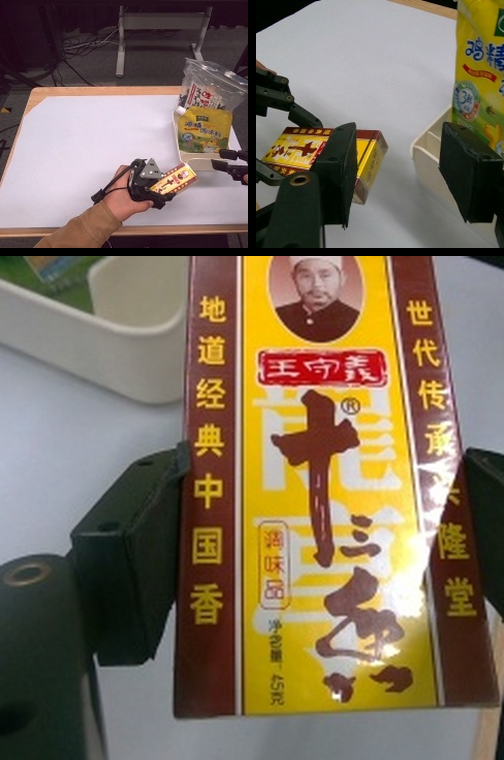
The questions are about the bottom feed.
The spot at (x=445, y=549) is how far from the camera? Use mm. 80mm
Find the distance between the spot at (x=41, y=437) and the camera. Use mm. 213mm
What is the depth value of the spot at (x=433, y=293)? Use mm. 97mm
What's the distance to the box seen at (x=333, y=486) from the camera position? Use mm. 84mm
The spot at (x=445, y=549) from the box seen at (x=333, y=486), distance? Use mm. 23mm
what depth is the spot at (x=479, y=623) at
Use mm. 76mm
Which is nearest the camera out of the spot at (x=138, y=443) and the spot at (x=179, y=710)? The spot at (x=179, y=710)
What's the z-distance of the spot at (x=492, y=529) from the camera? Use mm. 76mm
